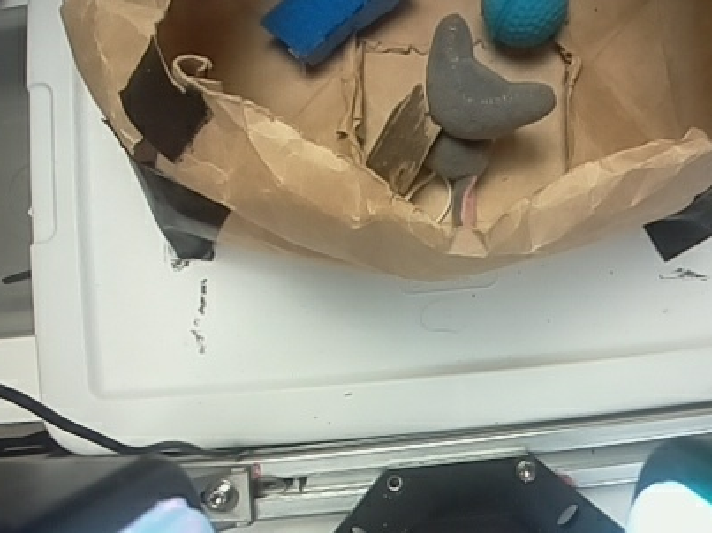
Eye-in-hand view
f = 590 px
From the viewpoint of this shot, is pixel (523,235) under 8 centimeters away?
no
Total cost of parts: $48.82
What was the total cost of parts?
The total cost of parts was $48.82.
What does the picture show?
It shows a brown paper bin holding several small objects on a white plastic surface, with gripper parts at the bottom edge.
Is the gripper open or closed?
It looks open.
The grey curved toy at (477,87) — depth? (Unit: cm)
Somewhere near 24.6 centimeters.
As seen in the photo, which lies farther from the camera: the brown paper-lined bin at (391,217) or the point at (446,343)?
The farther one is the point at (446,343).
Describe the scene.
A bin made of crumpled brown paper sits on a white plastic surface, held with black tape. Inside are a blue block, a textured teal ball, a grey curved object and a few other items. A metal rail and parts of a gripper are visible along the bottom.
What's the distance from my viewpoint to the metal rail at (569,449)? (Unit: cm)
I'd say 26.5 centimeters.
